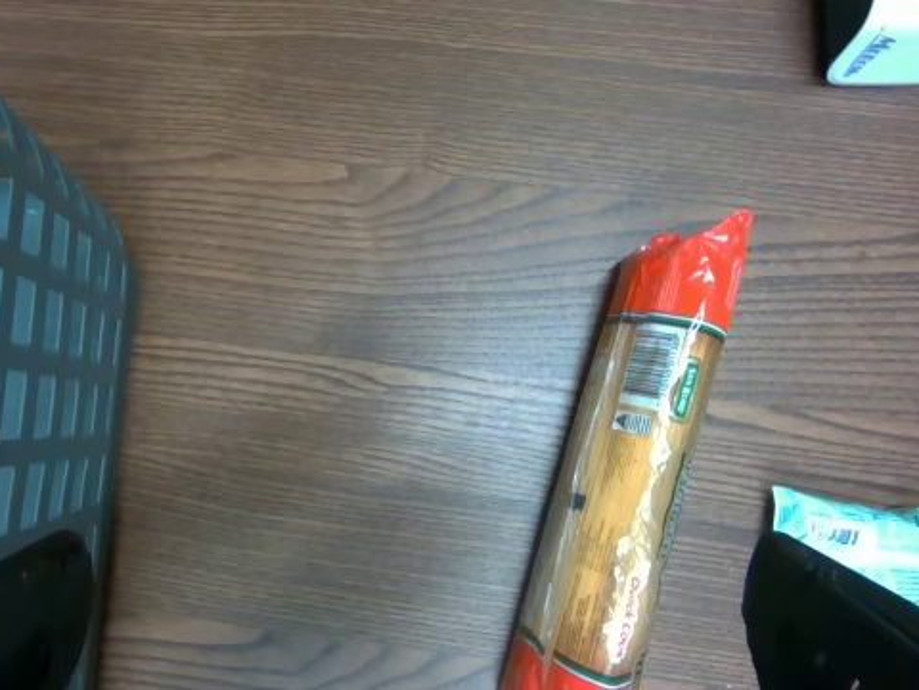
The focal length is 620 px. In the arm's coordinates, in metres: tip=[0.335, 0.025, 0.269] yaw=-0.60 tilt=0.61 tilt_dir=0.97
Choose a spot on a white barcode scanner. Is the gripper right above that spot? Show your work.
White barcode scanner: at (900, 41)
Going straight down, the gripper lands at: (406, 475)
Gap right in the image ≈ 0.282 m
Gap up in the image ≈ 0.248 m
Image right, in the arm's axes = (cos(yaw), sin(yaw)) = (cos(-0.60), sin(-0.60)) = (0.825, -0.565)
Image up, in the arm's axes = (-sin(yaw), cos(yaw)) = (0.565, 0.825)
Move = gap right × image right + gap up × image up = 0.282 × (0.825, -0.565) + 0.248 × (0.565, 0.825) = (0.373, 0.045) m
Goal = tip + move = (0.335, 0.025) + (0.373, 0.045) = (0.708, 0.070) m
Length of the move = √(0.373² + 0.045²) = 0.376 m
Lined up (within 0.02 m)? 0.376 ≥ 0.02, so no
